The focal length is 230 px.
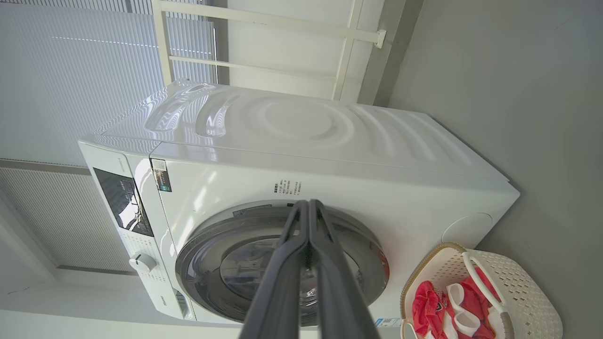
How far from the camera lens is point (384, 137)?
58.6 cm

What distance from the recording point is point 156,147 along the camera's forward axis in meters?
0.422

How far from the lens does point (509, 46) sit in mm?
520

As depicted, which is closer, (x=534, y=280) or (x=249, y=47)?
(x=534, y=280)

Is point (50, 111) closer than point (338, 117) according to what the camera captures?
No

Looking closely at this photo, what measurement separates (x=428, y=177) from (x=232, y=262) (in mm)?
470

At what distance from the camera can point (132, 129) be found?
1.509ft

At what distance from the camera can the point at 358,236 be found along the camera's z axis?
458 millimetres

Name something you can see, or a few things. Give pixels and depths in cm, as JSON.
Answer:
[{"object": "washing machine", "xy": [302, 132], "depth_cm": 55.3}]

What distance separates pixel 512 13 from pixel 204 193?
0.805 m

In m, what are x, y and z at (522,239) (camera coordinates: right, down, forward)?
(0.460, 0.108, 0.459)

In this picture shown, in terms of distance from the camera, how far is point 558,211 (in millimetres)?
398

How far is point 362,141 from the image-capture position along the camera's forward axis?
55.0cm

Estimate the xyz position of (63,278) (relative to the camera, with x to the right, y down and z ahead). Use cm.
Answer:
(-221.0, 86.0, 207.9)

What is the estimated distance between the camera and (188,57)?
1.230m

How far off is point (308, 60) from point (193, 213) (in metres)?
1.099

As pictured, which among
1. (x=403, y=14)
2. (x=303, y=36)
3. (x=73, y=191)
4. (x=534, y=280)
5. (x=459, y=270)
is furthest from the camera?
(x=73, y=191)

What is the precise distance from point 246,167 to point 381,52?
3.392 feet
